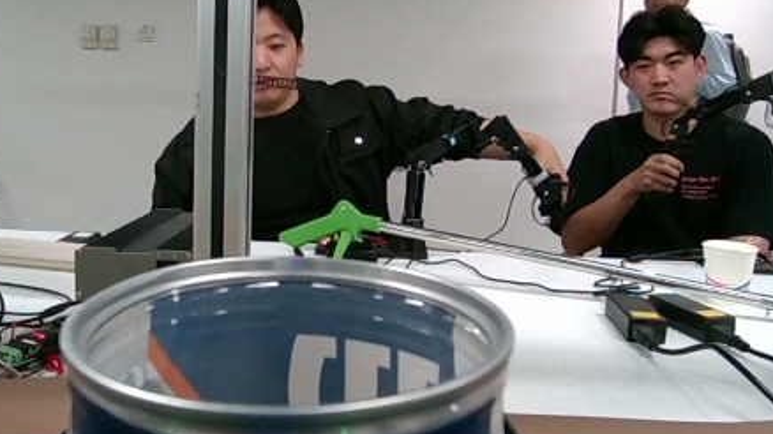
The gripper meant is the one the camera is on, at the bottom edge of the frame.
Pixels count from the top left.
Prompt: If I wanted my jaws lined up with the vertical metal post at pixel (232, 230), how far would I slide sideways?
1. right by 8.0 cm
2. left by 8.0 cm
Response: 2

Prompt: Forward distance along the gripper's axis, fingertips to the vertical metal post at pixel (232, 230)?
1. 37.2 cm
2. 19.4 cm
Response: 1

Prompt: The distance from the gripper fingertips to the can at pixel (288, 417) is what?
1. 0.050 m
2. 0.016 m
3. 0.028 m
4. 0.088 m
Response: 4

